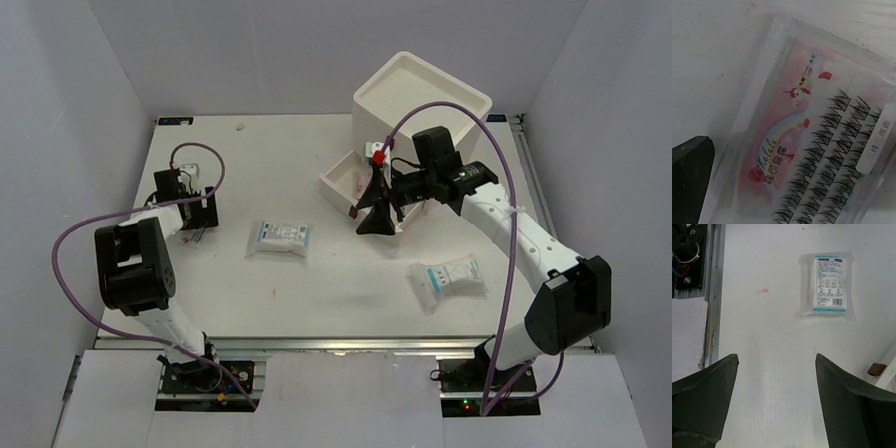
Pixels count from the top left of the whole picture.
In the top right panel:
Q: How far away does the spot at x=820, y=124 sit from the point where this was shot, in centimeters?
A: The depth is 15.0 centimeters.
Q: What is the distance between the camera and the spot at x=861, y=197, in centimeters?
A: About 15.6 centimeters from the camera.
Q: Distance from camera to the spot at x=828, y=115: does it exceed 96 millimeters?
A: Yes
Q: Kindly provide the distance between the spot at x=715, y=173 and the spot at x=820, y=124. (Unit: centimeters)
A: 5.2 centimeters
